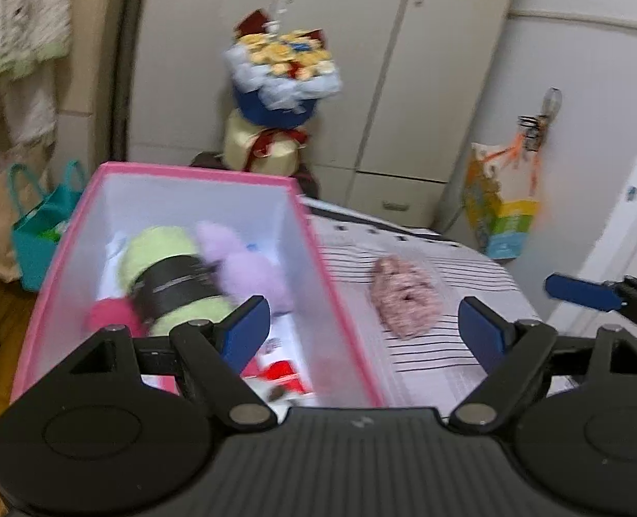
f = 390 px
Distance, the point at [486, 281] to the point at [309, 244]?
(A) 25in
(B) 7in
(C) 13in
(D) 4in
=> C
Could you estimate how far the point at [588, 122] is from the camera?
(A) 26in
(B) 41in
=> A
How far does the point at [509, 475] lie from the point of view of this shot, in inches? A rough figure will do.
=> 2in
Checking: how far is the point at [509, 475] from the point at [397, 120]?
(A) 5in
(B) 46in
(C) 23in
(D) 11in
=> B
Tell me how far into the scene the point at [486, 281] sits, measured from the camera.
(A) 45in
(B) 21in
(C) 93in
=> B
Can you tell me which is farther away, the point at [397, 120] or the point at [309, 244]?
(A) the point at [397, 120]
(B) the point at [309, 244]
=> A
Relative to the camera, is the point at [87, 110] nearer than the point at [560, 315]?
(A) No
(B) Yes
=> A
